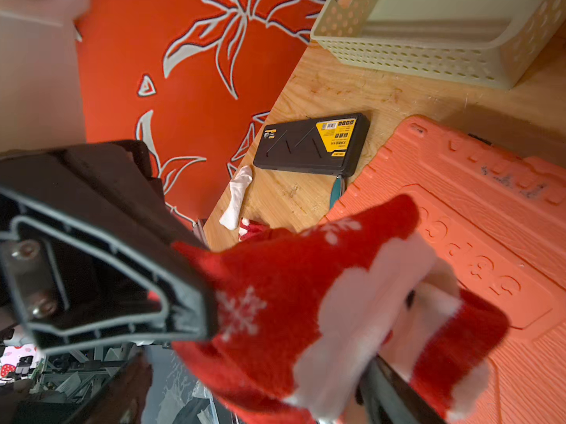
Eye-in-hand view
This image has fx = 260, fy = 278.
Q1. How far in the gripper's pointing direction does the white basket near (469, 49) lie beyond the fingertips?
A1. About 8.7 inches.

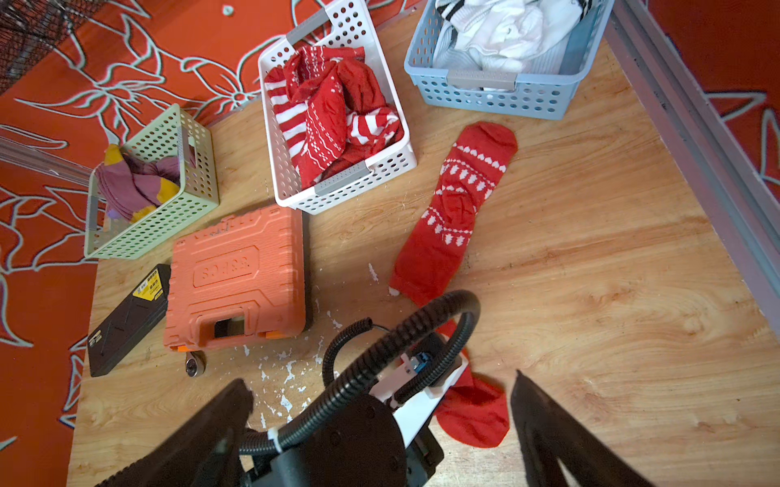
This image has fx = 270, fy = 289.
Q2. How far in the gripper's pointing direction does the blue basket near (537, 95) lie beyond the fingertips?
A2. About 11.8 inches.

